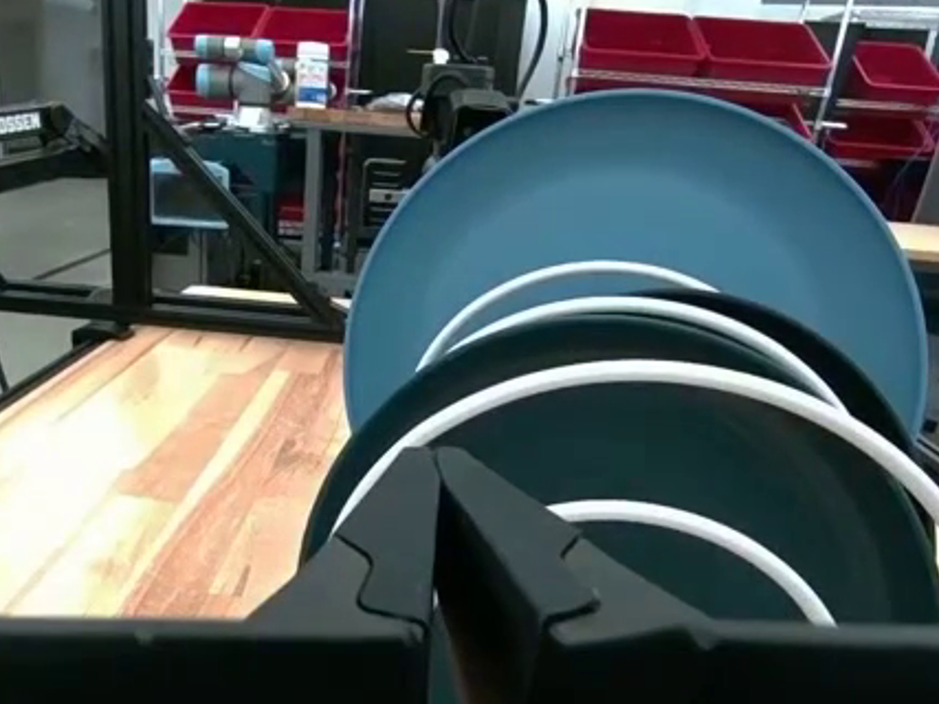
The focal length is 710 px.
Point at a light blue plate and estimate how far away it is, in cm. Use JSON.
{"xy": [643, 177], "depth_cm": 34.1}
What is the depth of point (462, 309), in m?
0.360
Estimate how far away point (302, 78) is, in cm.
255.2
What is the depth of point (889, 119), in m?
3.916
